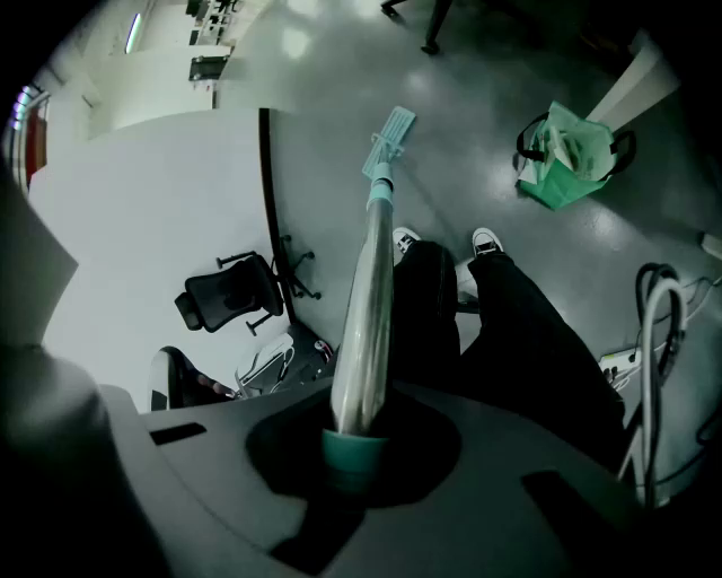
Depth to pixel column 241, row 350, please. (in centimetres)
175.1 centimetres
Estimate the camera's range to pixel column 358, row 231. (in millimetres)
1004 millimetres
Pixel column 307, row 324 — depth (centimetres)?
217.0 centimetres
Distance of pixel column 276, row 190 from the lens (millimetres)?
1400 millimetres
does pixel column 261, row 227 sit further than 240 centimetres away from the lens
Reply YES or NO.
NO
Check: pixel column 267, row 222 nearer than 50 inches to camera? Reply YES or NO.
NO
